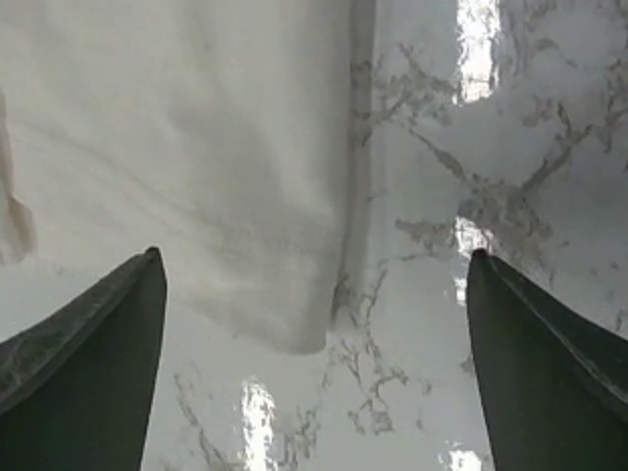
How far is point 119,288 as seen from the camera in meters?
0.12

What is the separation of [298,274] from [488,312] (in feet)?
0.23

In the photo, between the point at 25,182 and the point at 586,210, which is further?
the point at 25,182

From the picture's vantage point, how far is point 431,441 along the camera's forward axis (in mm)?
189

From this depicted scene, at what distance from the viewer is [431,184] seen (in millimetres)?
166

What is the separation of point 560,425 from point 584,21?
0.08 m

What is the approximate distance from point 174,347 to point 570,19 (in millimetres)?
143

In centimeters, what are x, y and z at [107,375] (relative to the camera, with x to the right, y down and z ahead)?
(-2.8, 1.9, 11.0)

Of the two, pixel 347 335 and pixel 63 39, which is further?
pixel 63 39

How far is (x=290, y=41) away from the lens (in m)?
0.17

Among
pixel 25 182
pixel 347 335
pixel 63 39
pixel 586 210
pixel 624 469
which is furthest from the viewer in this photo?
pixel 25 182

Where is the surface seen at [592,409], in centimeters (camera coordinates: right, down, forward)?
(2.8, 1.8, 8.1)

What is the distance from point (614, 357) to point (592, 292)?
6.3 cm

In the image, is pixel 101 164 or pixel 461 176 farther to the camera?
pixel 101 164

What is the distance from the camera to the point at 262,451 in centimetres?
22.2

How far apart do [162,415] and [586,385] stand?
17.7cm

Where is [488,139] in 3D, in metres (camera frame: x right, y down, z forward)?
(0.035, -0.019, 0.156)

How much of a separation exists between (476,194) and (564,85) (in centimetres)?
2.9

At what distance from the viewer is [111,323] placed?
0.11 m

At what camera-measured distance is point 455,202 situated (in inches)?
6.47

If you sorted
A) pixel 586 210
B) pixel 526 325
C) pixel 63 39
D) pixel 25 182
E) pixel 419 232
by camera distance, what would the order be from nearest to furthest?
pixel 526 325 → pixel 586 210 → pixel 419 232 → pixel 63 39 → pixel 25 182

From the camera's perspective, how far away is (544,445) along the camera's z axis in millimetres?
100

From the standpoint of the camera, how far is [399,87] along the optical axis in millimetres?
163
